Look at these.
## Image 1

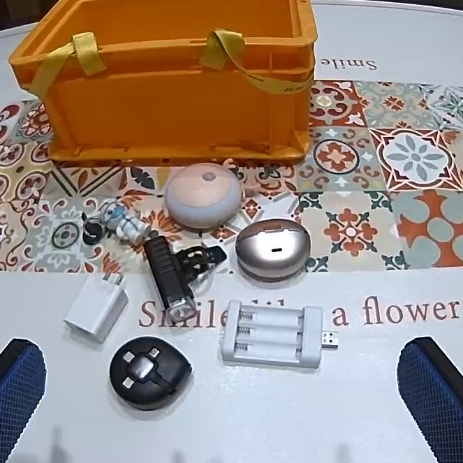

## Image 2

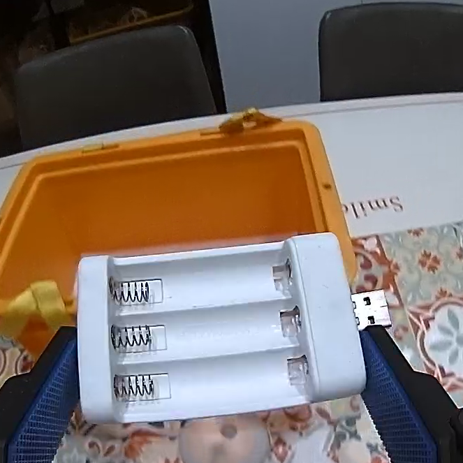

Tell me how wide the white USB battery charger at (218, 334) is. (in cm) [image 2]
4.6
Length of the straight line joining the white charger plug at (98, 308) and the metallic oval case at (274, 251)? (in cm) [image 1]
15.2
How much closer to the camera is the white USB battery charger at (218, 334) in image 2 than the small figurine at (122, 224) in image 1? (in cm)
28.1
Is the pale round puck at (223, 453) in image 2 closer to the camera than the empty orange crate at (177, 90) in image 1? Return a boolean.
True
